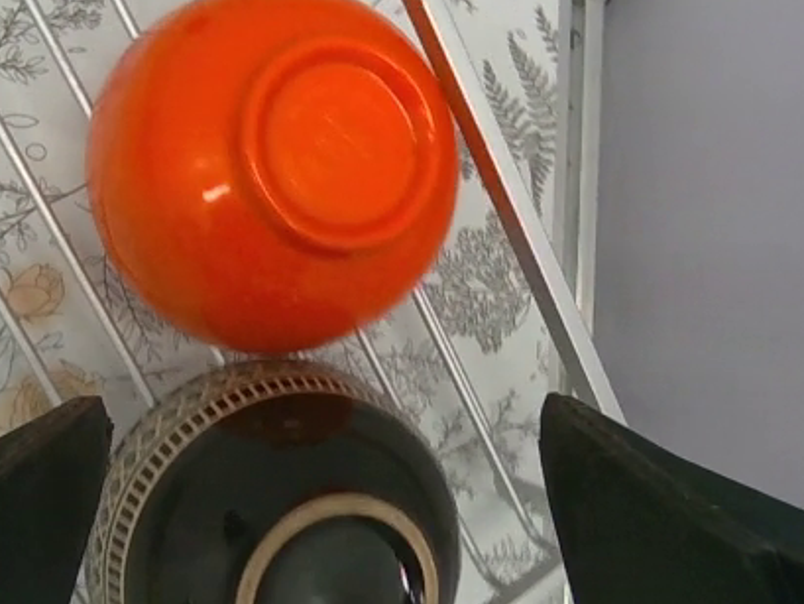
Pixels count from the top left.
Before I do anything, I need to know how wide the glossy red-orange round bowl at pixel 274,166 is. In inches, please. Roughly is fine.
4
What's the distance to the glossy red-orange round bowl at pixel 274,166 from the camera position? In inches, please. Roughly is fine.
7
